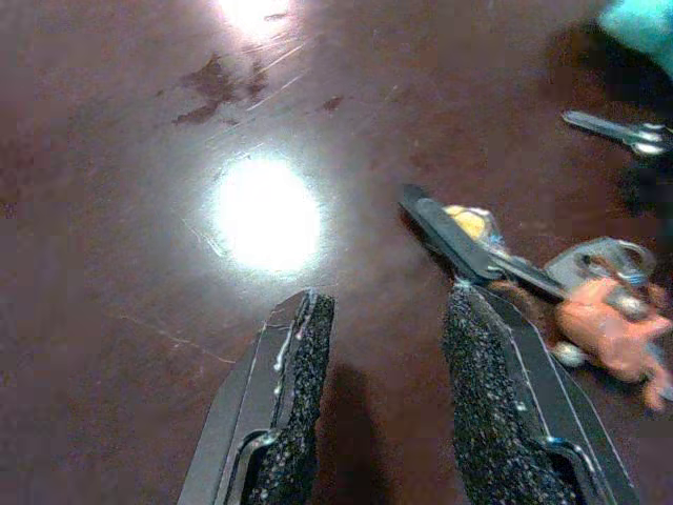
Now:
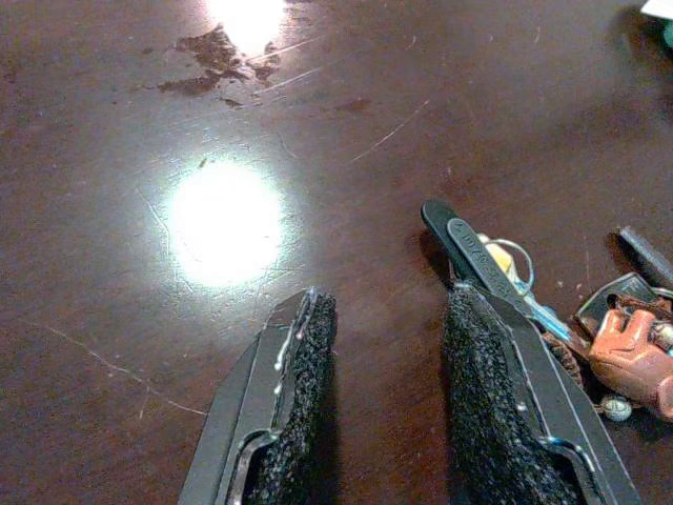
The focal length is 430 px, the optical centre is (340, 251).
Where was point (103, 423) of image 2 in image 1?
[177, 379]
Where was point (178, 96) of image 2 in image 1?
[189, 126]
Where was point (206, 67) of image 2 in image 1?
[207, 97]
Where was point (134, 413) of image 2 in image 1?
[196, 369]
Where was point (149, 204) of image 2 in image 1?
[182, 217]
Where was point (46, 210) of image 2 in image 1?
[110, 234]
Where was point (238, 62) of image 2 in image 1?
[231, 86]
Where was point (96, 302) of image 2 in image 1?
[157, 296]
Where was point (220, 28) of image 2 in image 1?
[214, 60]
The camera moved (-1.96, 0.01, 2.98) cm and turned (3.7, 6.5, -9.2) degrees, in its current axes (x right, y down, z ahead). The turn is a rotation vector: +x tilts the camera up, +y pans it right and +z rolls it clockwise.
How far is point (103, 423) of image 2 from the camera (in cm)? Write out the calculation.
Match in image 1: (177, 379)
Lens distortion: small
Without the rotation = (177, 379) rotated by (-3.7, -6.5, 9.2) degrees = (92, 384)
Parallax in y = 384 - 423 = -39 px
Pixels from centre = 384 - 251 = 133 px
Depth = (focal length × move down - pixels from centre × move ahead) / parallax = (430 × 0.01 - 133 × 2.98) / (-39) = (4.3 - 396.34) / (-39) = -392.04 / (-39) = 10.1 cm
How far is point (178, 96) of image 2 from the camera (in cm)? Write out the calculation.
Match in image 1: (189, 126)
Lens distortion: small
Without the rotation = (189, 126) rotated by (-3.7, -6.5, 9.2) degrees = (156, 124)
Parallax in y = 124 - 96 = 28 px
Pixels from centre = 124 - 251 = -127 px
Depth = (focal length × move down - pixels from centre × move ahead) / parallax = (430 × 0.01 - (-127) × 2.98) / 28 = (4.3 - (-378.46)) / 28 = 382.76 / 28 = 13.7 cm
